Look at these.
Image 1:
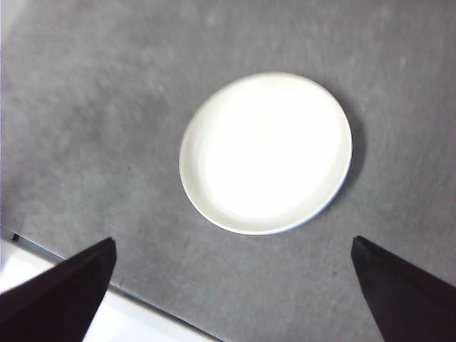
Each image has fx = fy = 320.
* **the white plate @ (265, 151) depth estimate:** 0.400 m
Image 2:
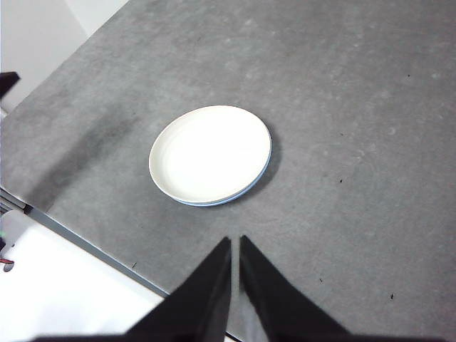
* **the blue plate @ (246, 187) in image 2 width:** 0.211 m
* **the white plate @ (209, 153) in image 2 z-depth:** 0.548 m
